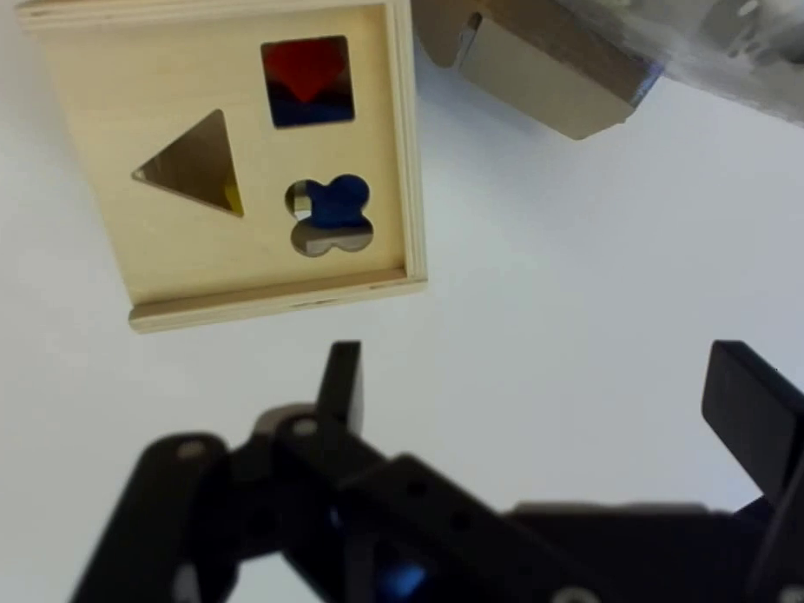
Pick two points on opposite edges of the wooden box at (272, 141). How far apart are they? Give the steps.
Physical size: about 13.6 cm
Edge pixels: (79, 158), (415, 130)
Size in pixels = sqrt((415 - 79)^2 + (158 - 130)^2) = 337 px
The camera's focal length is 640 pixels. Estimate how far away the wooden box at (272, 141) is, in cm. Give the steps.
Distance from the camera = focal length * physical size / size in pixels = 640 * 13.6 / 337 = 25.8 cm
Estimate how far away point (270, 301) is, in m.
0.290
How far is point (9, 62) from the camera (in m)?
0.346
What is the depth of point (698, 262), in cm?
50.1
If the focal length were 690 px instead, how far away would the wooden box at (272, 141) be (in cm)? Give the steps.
Distance from the camera = focal length * physical size / size in pixels = 690 * 13.6 / 337 = 27.8 cm
